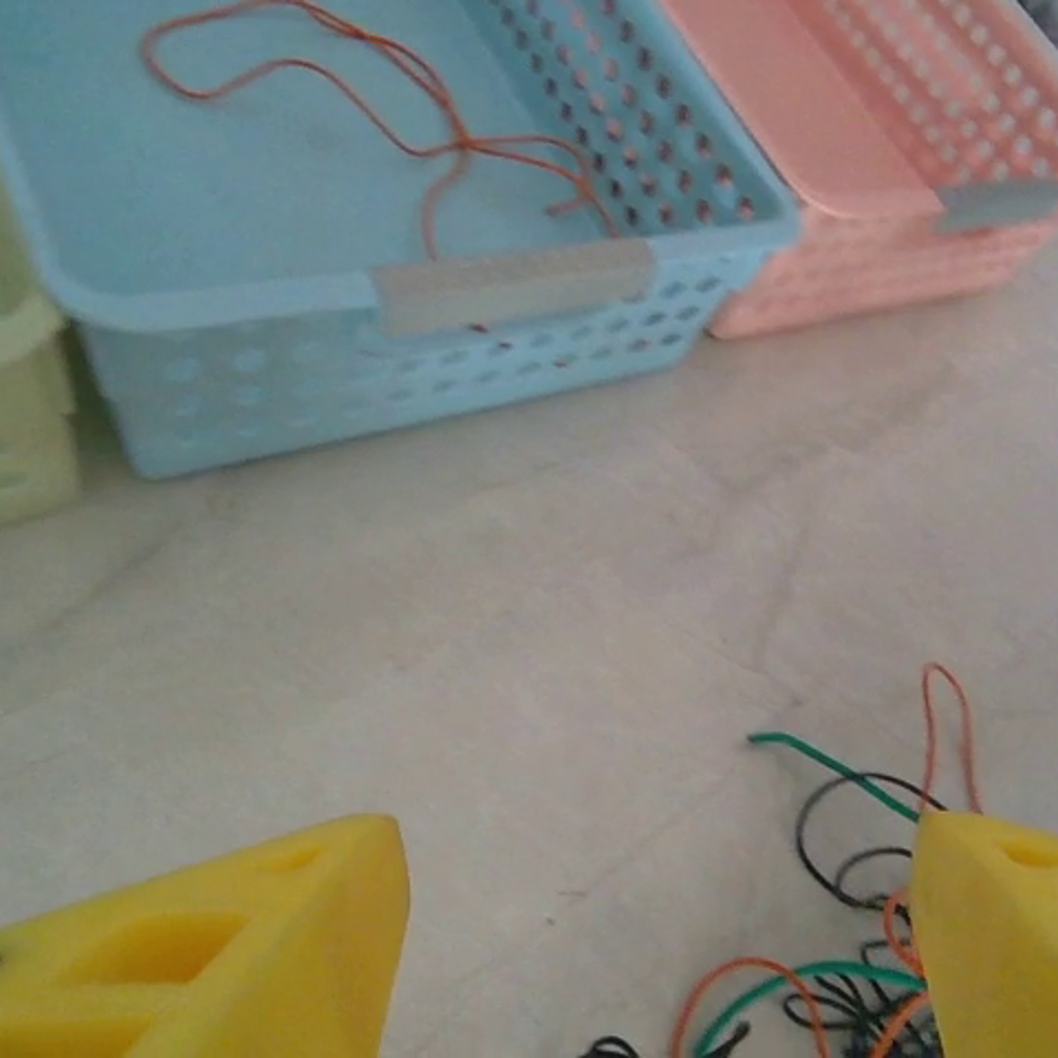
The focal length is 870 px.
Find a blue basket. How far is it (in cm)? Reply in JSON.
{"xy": [230, 247], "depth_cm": 28.9}
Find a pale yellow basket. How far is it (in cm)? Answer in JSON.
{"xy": [14, 386], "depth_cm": 18.0}
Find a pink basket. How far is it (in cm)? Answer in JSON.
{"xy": [935, 142], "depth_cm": 45.7}
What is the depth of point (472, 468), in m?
0.286
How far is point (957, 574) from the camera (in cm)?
34.2
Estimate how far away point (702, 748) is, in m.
0.268
